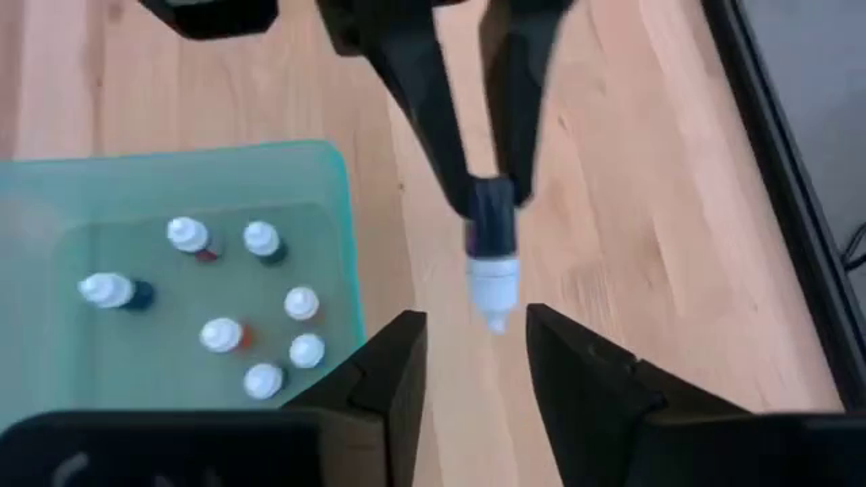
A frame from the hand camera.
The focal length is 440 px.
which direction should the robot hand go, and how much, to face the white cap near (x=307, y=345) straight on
3.2 inches to the left; 3.1 inches down
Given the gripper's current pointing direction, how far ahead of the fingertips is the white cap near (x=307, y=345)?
about 4.1 inches
